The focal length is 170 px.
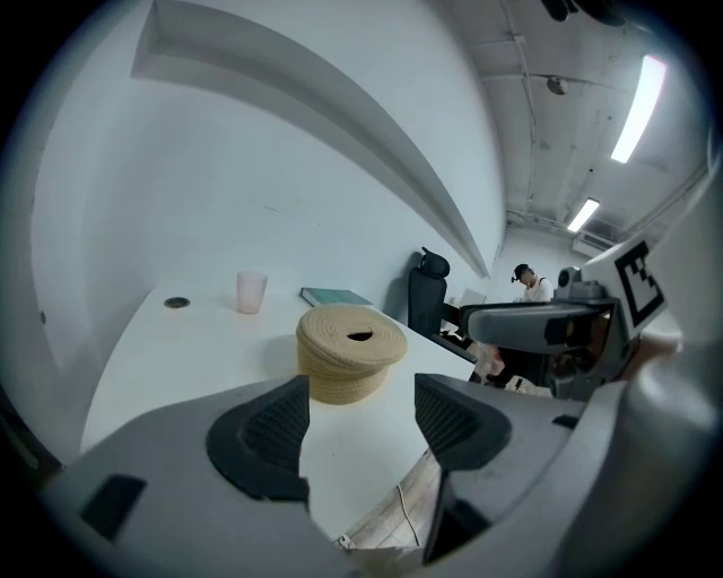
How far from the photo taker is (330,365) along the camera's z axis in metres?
0.215

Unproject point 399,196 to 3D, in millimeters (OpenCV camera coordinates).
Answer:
(193, -503, 851)

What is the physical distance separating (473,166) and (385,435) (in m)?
1.767

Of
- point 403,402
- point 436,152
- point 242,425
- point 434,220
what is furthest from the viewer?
point 434,220

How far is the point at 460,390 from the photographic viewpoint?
0.199ft

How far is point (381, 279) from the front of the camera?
0.977 meters

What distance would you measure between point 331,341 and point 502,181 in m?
3.681

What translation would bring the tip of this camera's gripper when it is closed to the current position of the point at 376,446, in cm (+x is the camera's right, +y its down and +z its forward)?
(0.9, 15.9, 7.0)

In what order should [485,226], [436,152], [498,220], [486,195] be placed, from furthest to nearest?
[498,220]
[485,226]
[486,195]
[436,152]

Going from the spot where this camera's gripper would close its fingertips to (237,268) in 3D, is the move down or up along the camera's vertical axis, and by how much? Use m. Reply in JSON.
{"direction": "up", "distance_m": 0.119}

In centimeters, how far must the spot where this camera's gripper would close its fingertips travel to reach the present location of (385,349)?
17.5

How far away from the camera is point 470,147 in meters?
0.964

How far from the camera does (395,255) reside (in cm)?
99.9

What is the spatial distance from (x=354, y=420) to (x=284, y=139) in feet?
2.416

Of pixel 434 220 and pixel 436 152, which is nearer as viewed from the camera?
pixel 436 152

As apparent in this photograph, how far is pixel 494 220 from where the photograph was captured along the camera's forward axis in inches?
89.65

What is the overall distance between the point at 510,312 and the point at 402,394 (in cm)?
27.1

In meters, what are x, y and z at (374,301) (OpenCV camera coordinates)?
(0.063, 0.078, 1.004)

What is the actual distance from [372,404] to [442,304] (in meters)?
1.227

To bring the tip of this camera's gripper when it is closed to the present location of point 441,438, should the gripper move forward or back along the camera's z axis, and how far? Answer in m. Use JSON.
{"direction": "back", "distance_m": 0.050}

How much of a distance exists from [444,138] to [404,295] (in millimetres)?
1034

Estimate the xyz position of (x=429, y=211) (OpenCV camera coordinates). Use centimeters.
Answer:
(47.0, -55.2, 110.7)

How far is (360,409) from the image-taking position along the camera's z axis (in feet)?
0.784

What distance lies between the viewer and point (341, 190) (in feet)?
2.024

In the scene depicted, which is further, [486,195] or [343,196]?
[486,195]

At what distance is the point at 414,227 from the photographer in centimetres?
103.5

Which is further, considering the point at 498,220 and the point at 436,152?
the point at 498,220
